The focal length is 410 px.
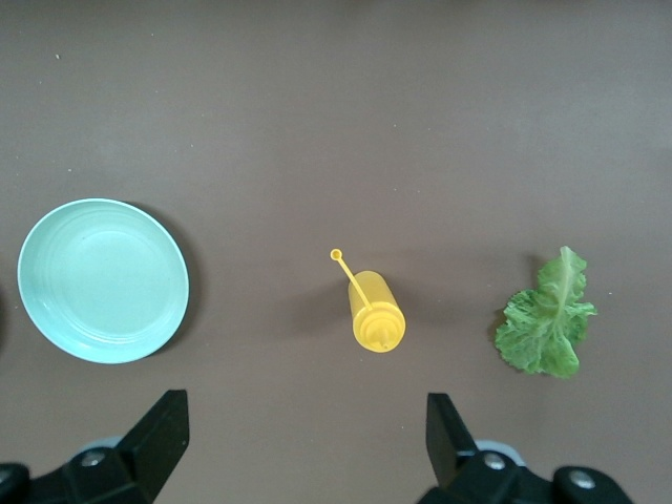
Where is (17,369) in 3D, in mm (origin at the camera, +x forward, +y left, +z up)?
(515, 411, -148)

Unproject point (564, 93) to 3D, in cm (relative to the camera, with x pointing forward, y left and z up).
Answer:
(46.9, -26.3, 18.6)

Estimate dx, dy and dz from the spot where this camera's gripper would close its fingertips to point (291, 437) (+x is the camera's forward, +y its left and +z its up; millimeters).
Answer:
(372, 52, -184)

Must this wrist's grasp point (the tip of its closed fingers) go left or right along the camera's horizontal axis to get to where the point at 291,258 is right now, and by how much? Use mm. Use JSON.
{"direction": "left", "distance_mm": 47}

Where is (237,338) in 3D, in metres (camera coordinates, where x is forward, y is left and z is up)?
(0.512, 0.127, -0.107)

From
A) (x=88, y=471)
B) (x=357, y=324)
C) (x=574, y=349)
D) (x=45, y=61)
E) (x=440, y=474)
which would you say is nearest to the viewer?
(x=88, y=471)

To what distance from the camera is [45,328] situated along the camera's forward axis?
0.485 meters

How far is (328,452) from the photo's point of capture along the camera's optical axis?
54.0 centimetres

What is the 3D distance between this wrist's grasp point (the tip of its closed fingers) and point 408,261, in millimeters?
353

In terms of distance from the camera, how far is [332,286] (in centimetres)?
50.3

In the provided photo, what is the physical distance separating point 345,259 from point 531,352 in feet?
0.854

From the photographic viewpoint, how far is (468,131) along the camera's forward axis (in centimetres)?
47.5

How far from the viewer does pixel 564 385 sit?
530 millimetres

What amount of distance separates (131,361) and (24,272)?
6.38 inches

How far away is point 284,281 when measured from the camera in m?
0.501

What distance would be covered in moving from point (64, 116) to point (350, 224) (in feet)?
1.165

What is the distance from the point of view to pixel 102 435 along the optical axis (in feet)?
1.744

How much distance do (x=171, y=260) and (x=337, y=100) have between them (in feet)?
0.894

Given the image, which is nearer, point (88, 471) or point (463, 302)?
point (88, 471)

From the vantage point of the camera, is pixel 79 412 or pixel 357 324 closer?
pixel 357 324

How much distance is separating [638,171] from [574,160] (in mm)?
81

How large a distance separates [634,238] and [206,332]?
54.6 centimetres

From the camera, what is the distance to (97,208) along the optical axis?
1.541 ft

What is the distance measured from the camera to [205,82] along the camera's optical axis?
0.463 metres

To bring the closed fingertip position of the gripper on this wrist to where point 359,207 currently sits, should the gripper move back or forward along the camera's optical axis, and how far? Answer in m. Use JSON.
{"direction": "forward", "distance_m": 0.324}

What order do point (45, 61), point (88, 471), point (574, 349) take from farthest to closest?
point (574, 349) > point (45, 61) > point (88, 471)
